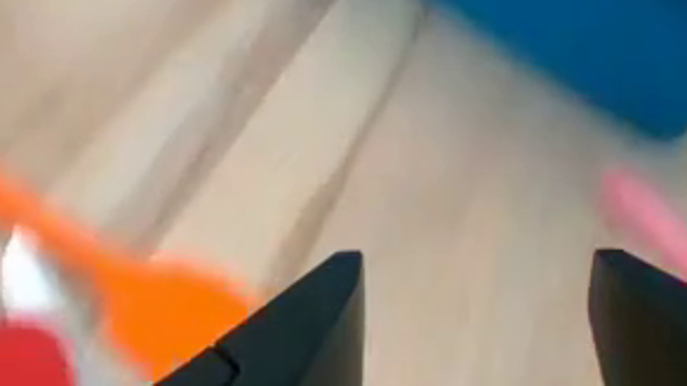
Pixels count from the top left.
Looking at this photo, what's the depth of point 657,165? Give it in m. Approx. 0.336 m
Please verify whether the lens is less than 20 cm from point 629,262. Yes
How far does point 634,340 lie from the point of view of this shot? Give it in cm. Approx. 8.8 cm
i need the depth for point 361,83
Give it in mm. Approx. 343 mm
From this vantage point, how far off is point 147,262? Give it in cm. Approx. 26.0 cm
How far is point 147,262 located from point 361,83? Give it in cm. Approx. 13.2 cm
